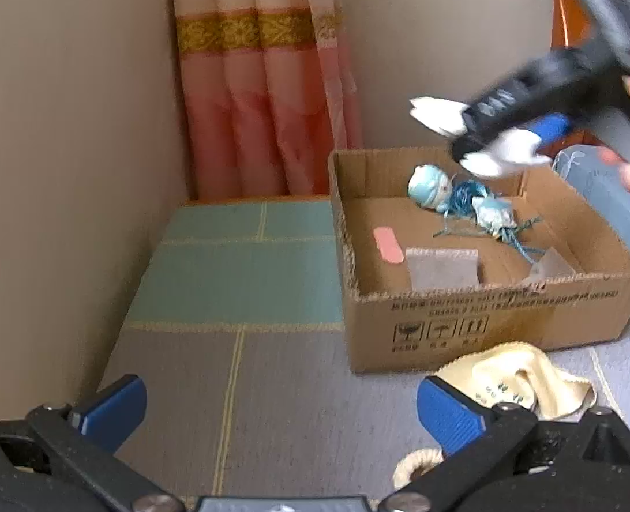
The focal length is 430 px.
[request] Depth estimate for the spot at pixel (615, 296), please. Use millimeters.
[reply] approximately 274 millimeters
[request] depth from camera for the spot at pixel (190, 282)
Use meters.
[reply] approximately 0.394 meters
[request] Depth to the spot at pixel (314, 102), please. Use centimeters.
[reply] approximately 72.3 centimeters
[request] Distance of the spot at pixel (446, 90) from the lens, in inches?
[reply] approximately 43.4 inches
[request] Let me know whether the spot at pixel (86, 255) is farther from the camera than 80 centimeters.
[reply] no
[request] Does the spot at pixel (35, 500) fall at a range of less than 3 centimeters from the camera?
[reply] no
